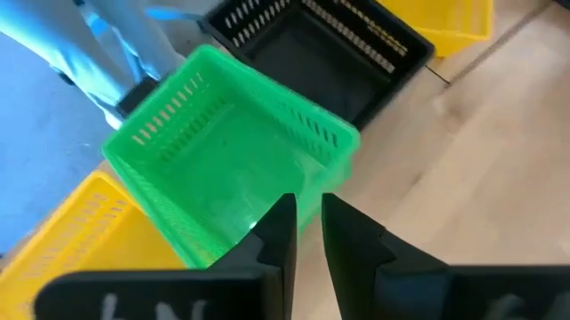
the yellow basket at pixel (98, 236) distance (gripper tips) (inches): 9
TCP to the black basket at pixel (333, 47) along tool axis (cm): 21
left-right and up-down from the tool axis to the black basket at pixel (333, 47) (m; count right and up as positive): (0.04, 0.06)
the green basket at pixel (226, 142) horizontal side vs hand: left
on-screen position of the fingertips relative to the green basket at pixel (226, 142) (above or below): below
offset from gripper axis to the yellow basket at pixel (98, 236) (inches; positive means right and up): (-7, -4)
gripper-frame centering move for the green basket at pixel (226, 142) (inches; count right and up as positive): (-3, -1)
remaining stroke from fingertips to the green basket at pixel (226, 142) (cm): 16
